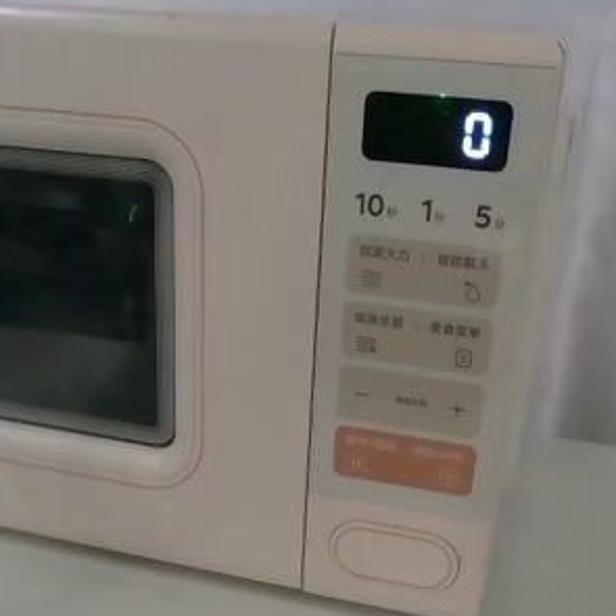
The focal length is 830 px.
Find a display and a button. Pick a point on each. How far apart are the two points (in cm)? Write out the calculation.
Display: pixel (449, 132), depth ≈ 28.8 cm
Button: pixel (404, 556), depth ≈ 35.7 cm
Offset across the image ≈ 16.1 cm
Depth offset = 35.7 - 28.8 = 6.9 cm
Distance = sqrt(offset across the image^2 + depth offset^2) = sqrt(16.1^2 + 6.9^2) = 17.5 cm
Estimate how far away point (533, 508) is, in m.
0.493
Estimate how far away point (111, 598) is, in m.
0.381
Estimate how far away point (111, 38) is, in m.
0.305
